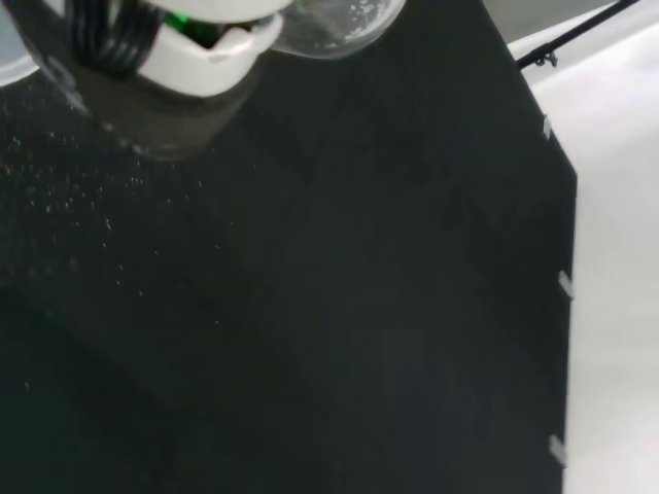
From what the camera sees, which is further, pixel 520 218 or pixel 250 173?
pixel 520 218

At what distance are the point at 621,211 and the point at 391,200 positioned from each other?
493mm

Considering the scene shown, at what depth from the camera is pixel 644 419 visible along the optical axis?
72.3 centimetres

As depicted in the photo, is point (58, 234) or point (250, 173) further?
point (250, 173)

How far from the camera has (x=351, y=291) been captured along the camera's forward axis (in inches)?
19.89

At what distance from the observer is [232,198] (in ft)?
1.398

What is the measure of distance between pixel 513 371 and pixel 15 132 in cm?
55.5

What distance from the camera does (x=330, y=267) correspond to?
0.490 m

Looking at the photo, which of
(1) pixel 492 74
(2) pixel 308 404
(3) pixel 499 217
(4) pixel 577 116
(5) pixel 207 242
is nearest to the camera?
(5) pixel 207 242

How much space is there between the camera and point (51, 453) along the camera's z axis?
0.299 m

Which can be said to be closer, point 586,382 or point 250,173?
point 250,173

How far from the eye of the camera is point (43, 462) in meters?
0.295

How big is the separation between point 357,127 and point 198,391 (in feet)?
0.967

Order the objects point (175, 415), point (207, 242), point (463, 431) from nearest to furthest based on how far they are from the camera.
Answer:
point (175, 415) < point (207, 242) < point (463, 431)

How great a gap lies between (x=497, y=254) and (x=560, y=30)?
0.656 metres

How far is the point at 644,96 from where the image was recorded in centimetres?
102.7

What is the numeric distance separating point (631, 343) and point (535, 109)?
1.242 ft

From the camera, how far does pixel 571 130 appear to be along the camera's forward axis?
1077 millimetres

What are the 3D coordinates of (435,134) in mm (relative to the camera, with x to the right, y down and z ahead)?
(111, -124, 684)

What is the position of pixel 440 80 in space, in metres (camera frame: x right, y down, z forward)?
(0.123, -0.192, 0.723)

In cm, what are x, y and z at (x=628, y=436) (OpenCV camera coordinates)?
(33.7, 21.5, 72.2)

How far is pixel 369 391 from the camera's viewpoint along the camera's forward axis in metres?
0.493

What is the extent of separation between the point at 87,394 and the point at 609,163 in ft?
2.925
